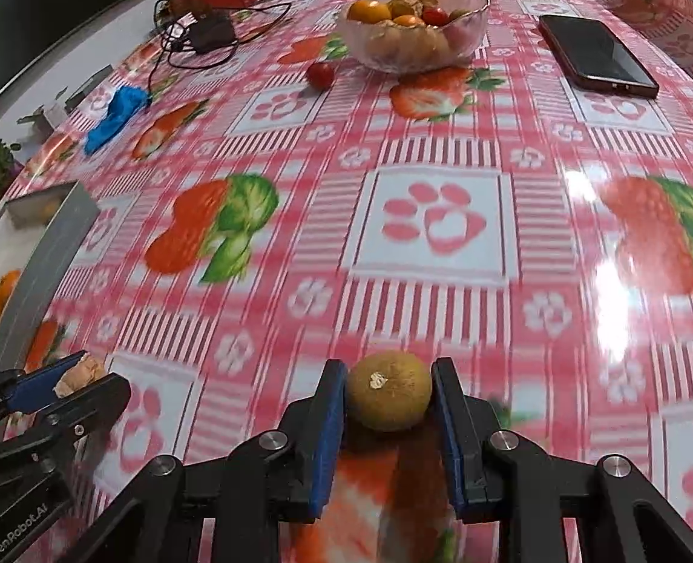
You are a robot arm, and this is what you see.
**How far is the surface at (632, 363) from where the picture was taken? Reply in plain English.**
Along the camera's viewing axis, the surface at (632, 363) is 4.1 inches out.

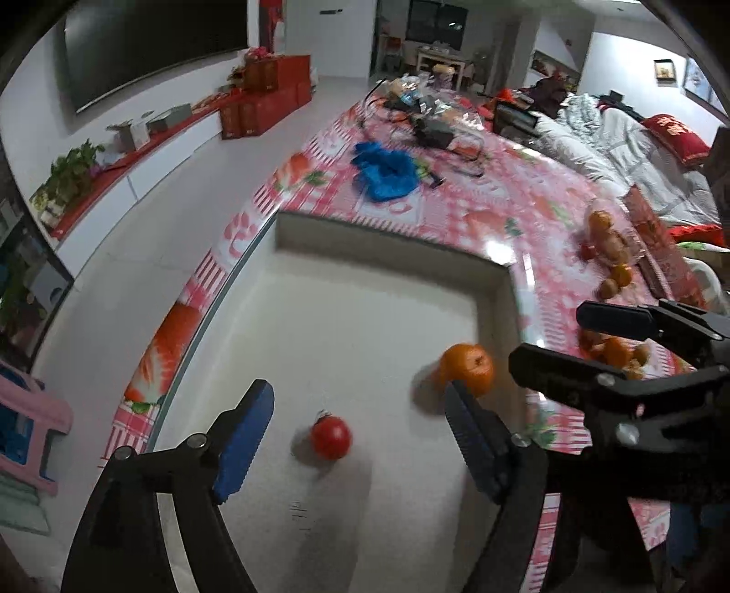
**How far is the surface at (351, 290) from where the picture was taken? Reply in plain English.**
Along the camera's viewing axis, the surface at (351, 290) is 8.6 inches out.

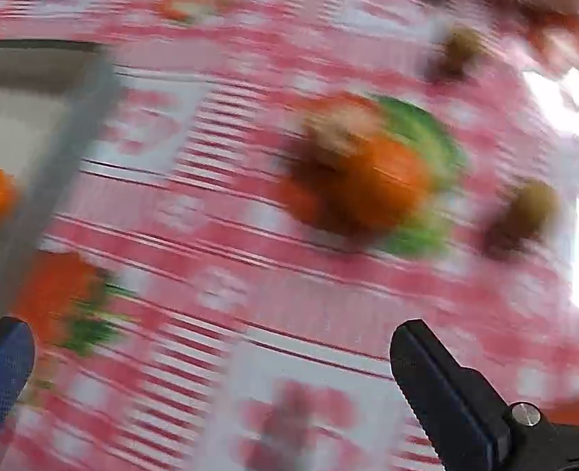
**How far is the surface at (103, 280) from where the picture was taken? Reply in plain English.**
Along the camera's viewing axis, the surface at (103, 280) is 6.8 inches out.

